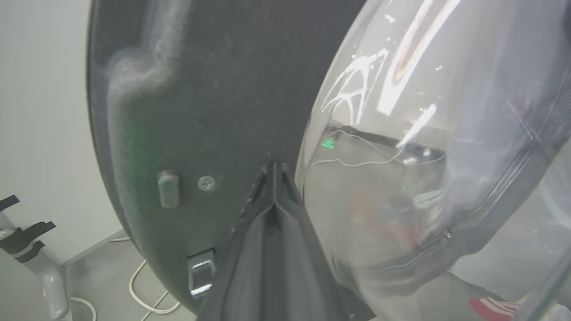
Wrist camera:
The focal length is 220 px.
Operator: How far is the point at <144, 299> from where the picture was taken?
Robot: 579 millimeters
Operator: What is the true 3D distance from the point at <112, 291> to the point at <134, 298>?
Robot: 81 millimeters
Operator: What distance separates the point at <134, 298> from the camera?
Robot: 577 millimeters
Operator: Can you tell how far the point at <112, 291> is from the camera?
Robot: 593 millimeters
